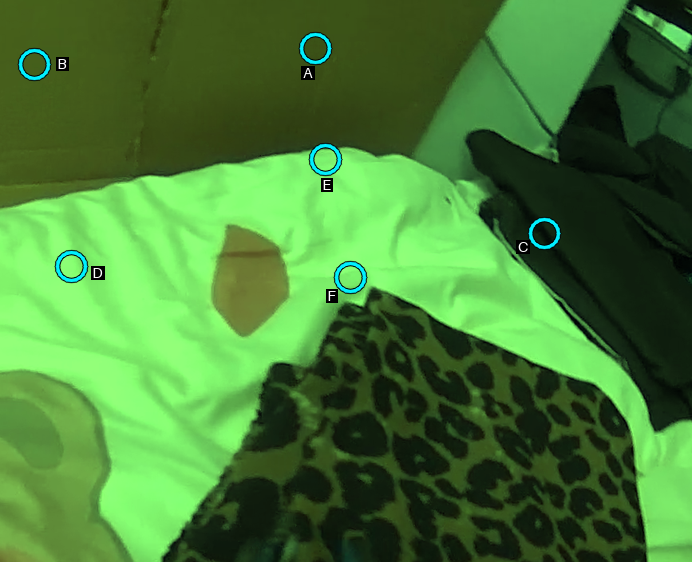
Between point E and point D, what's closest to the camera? point D
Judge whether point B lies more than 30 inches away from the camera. no
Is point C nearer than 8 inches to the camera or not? no
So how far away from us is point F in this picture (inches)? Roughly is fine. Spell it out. fourteen inches
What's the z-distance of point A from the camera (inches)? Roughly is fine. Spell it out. fifteen inches
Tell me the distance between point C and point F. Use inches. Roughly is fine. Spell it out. seven inches
